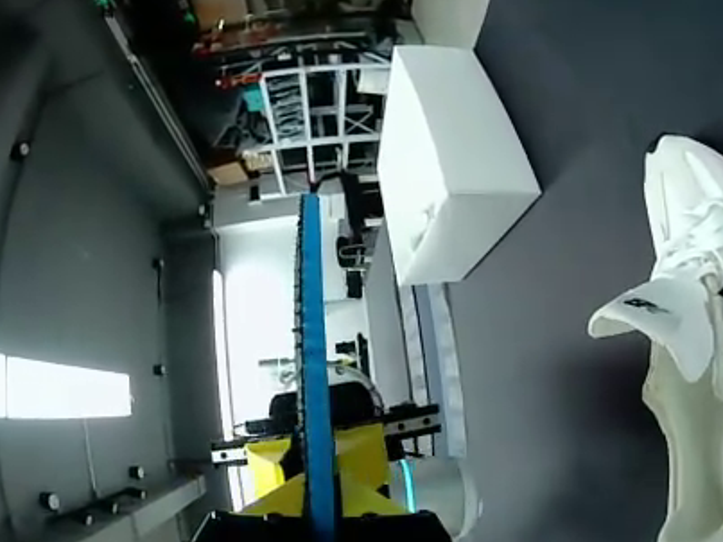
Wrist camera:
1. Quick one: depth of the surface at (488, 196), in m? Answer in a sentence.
The depth is 0.46 metres.
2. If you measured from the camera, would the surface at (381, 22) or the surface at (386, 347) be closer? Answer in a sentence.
The surface at (386, 347) is nearer.
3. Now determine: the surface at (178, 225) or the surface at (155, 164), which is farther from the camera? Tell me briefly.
Looks like the surface at (178, 225).
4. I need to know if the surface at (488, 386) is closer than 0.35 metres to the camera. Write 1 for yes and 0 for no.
0
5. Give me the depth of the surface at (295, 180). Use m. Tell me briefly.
Looks like 5.16 metres.
